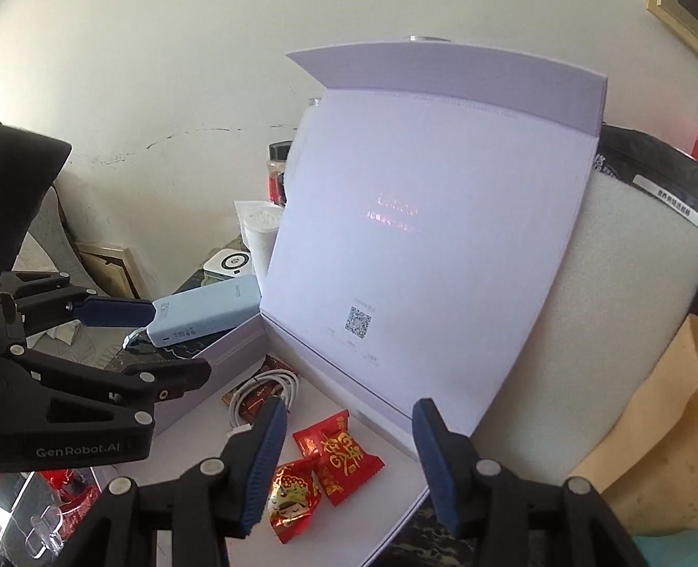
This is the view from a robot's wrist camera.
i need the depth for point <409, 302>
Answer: 8.4 in
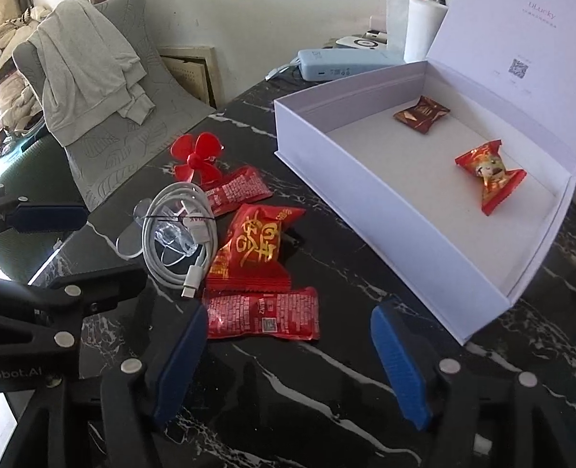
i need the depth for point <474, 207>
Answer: 8.6 in
